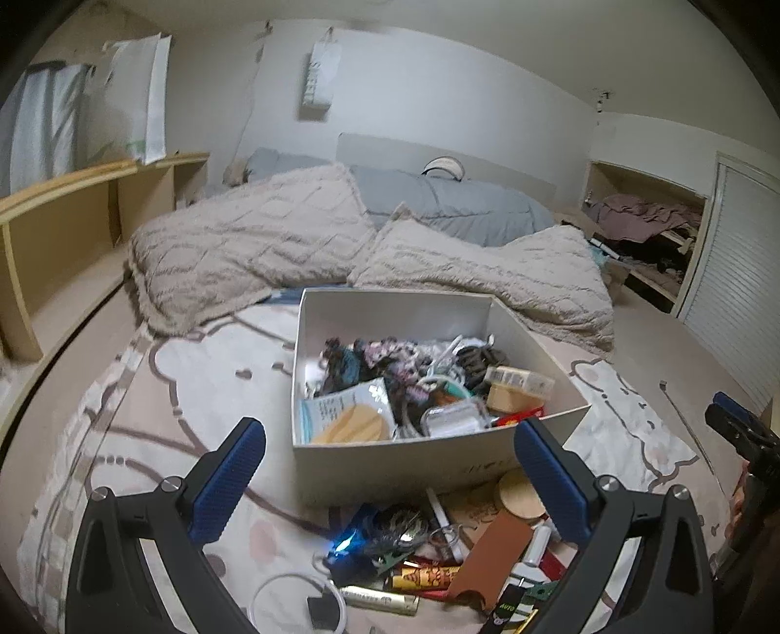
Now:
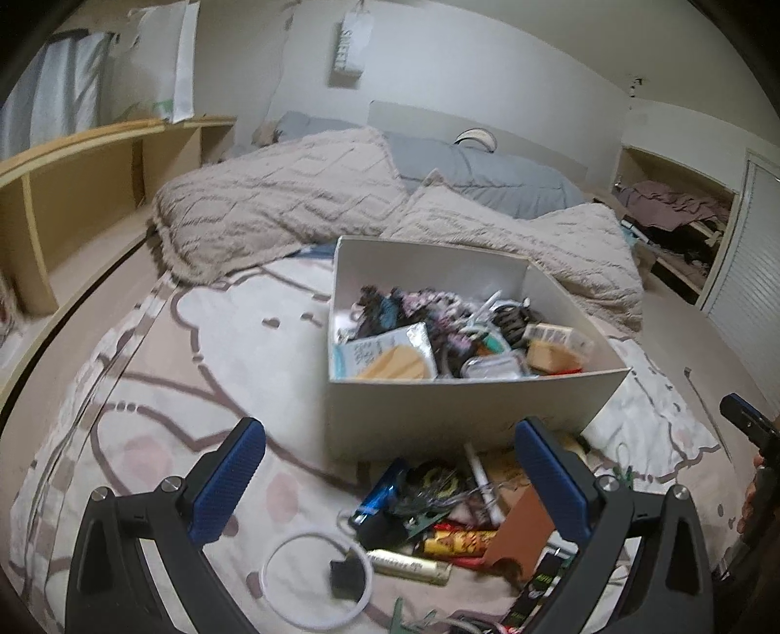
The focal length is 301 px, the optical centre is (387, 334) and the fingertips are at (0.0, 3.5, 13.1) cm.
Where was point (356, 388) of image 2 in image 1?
[319, 450]
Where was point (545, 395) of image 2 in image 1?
[501, 442]
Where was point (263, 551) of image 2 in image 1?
[249, 589]
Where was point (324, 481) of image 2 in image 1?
[299, 526]
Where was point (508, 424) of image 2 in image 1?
[468, 467]
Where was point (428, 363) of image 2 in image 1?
[387, 418]
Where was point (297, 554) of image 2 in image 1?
[279, 591]
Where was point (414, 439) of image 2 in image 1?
[379, 487]
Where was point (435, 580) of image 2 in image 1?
[404, 611]
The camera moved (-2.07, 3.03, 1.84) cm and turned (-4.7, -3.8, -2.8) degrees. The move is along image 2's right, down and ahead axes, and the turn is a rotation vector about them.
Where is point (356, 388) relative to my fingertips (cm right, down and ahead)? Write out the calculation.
In image 1: (319, 450)
Lens distortion: too large to triangulate
Depth by eye ≈ 19.6 cm
Right of the camera = (x − centre x) × depth / focal length = (356 − 387) × 19.6 / 301 = -2.0 cm
Down from the camera = (y − centre y) × depth / focal length = (388 − 334) × 19.6 / 301 = 3.5 cm
From the fingertips = (right, down, depth) − fingertips = (-2.0, 3.5, 19.6) − (0.0, 3.5, 13.1) = (-2.0, 0.0, 6.5) cm
If I closed now, would that point be between the fingertips? no
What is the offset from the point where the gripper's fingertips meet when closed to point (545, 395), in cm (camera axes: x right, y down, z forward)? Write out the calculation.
In image 1: (501, 442)
Lens distortion: too large to triangulate
Depth by eye ≈ 23.0 cm
Right of the camera ≈ 13.7 cm
Down from the camera ≈ 5.2 cm
From the fingertips = (right, down, depth) − fingertips = (13.7, 5.2, 23.0) − (0.0, 3.5, 13.1) = (13.7, 1.7, 9.9) cm
If I closed now, would that point be between the fingertips? no
